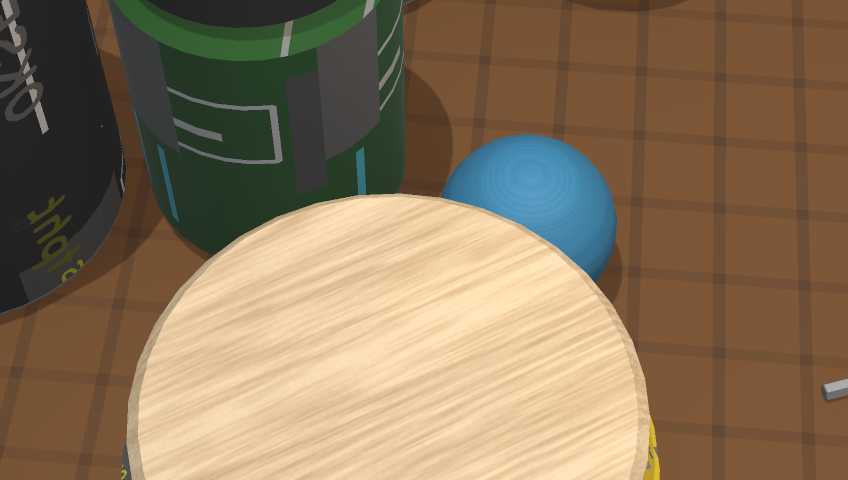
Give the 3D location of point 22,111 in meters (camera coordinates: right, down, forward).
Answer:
(-0.079, -0.025, 0.348)

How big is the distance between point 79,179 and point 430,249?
0.124m

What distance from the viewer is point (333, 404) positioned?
0.881ft

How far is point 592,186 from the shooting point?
37.6 centimetres

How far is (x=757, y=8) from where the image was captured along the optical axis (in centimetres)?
44.7

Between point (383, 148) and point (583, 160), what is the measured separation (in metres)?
0.044

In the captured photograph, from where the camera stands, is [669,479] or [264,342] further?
[669,479]

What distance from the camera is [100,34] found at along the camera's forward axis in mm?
443

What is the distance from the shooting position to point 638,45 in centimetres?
44.1

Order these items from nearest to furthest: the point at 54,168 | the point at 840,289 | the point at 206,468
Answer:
the point at 206,468
the point at 54,168
the point at 840,289

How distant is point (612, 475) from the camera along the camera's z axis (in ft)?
0.860

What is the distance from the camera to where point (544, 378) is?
0.888 feet

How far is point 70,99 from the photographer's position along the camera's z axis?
36.2cm

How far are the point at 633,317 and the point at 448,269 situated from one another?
12.6 centimetres

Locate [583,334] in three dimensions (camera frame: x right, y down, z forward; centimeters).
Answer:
(2.5, 1.5, 27.5)

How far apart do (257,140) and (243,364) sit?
0.310 ft

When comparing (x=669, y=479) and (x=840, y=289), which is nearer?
(x=669, y=479)

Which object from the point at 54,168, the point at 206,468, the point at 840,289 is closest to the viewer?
the point at 206,468

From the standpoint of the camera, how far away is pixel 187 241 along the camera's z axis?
410 mm

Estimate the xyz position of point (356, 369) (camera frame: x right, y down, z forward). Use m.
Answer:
(-0.010, 0.020, 0.272)

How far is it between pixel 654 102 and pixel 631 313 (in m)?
0.060

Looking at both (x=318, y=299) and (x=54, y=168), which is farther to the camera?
(x=54, y=168)

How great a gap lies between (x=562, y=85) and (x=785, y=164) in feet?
0.189
